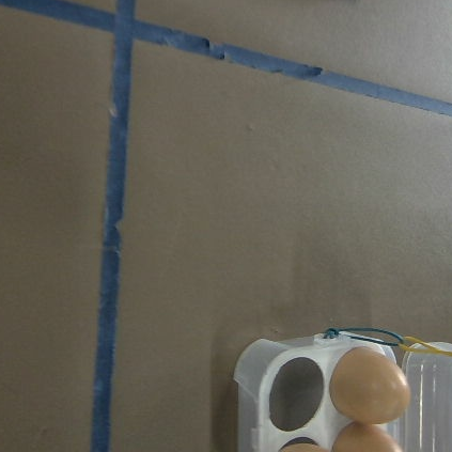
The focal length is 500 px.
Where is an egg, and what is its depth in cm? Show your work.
Location: (368, 385)
Opposite edges: (335, 368), (404, 409)
Apparent size = √((404 - 335)² + (409 - 368)²) = 80 px
Actual size ≈ 4.5 cm
Distance = focal length × actual size / apparent size = 500 × 4.5 / 80 = 28.1 cm
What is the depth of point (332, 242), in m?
0.339
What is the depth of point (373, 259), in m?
0.359
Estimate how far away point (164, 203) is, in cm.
27.5
